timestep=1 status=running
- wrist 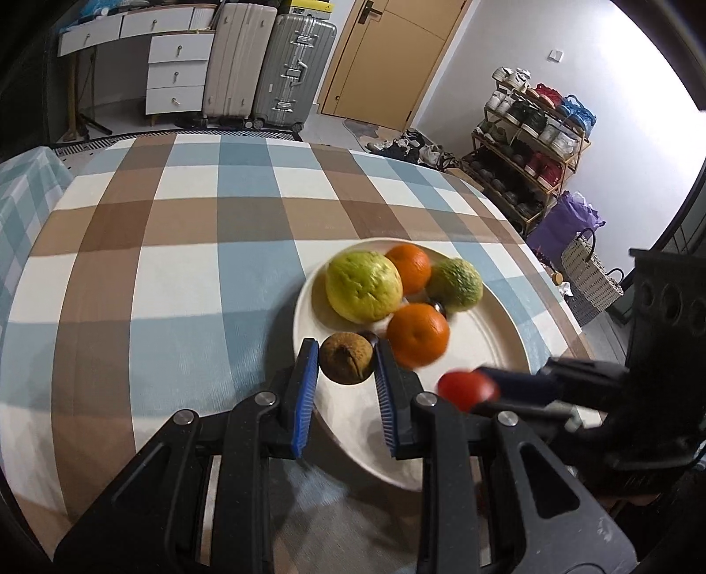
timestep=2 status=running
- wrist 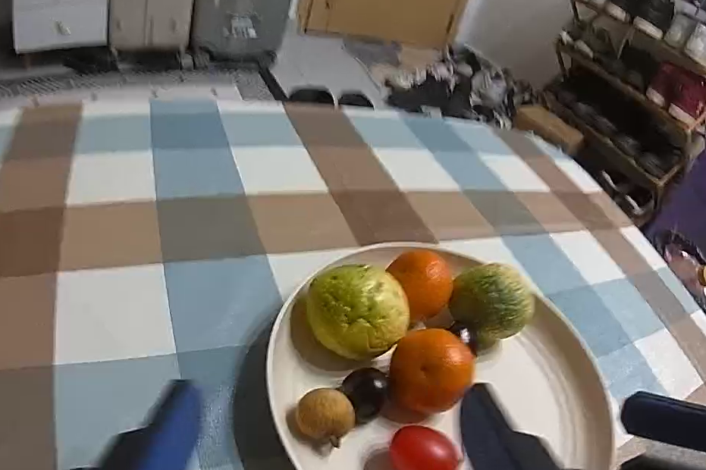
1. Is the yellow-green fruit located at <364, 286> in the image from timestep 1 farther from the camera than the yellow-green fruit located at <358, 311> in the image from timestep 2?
No
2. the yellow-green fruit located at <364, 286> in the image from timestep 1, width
4.8 centimetres
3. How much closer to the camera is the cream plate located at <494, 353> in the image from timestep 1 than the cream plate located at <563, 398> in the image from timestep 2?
4.0 centimetres
